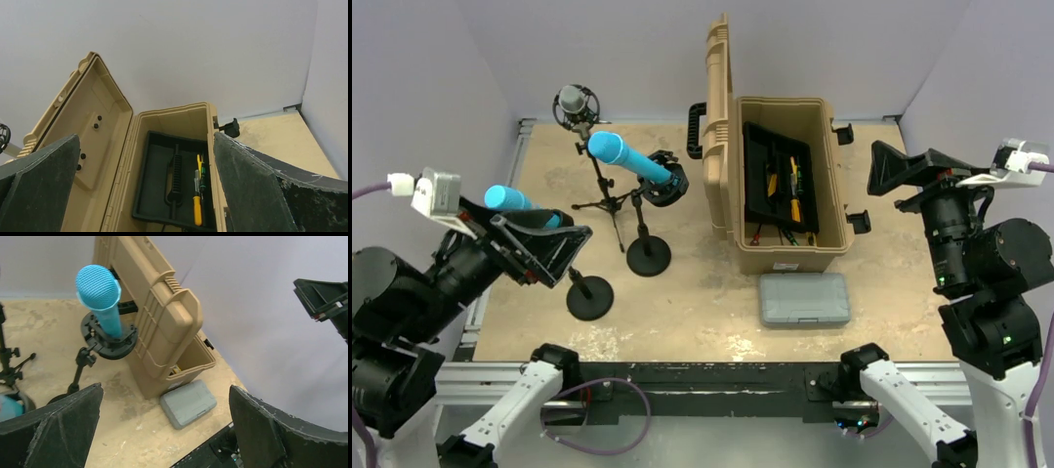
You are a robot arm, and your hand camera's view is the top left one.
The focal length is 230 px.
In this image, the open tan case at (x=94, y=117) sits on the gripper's left.
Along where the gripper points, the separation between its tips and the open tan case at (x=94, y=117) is 28.3 cm.
